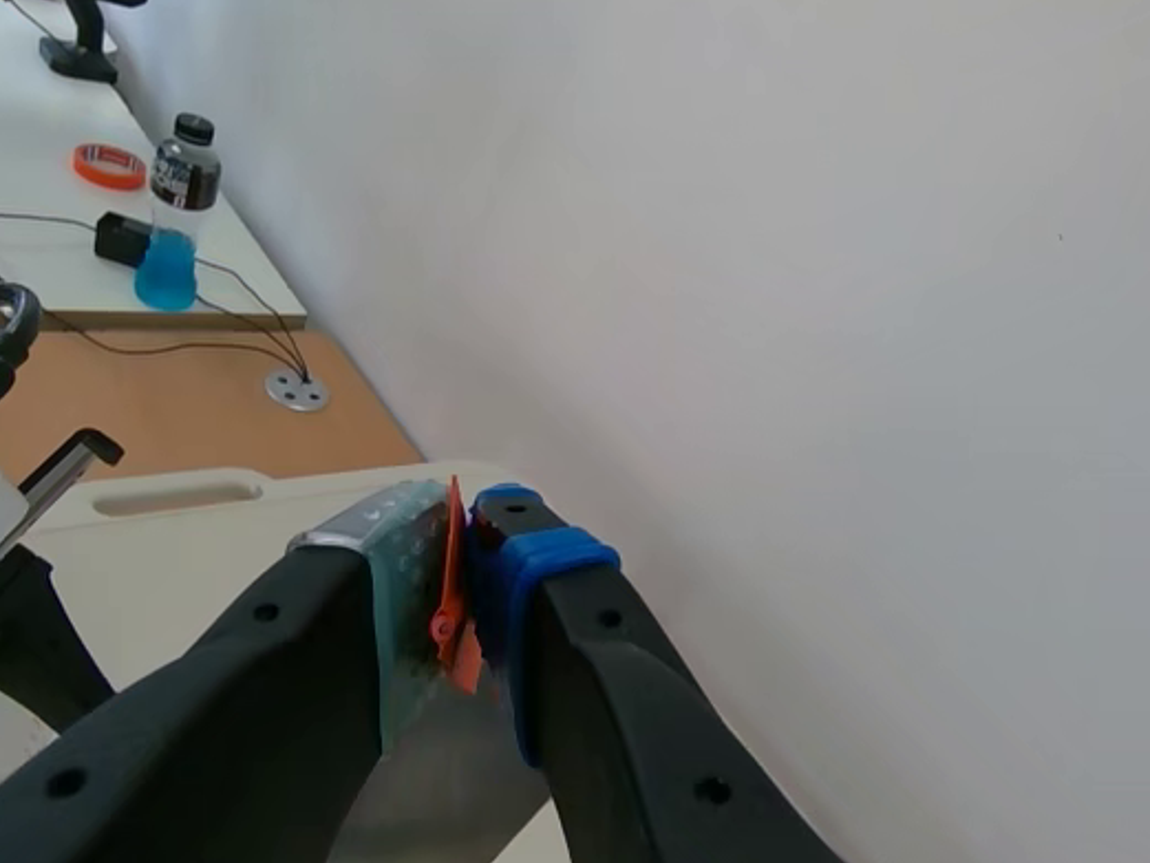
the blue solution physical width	63 millimetres
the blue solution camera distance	1003 millimetres
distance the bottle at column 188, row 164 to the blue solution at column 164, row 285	157 millimetres
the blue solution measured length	93 millimetres
